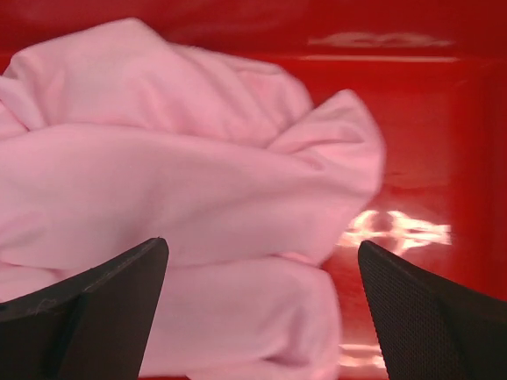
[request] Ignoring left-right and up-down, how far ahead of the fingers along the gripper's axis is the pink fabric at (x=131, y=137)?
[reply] 86 millimeters.
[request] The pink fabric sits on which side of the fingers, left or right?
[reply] Left.
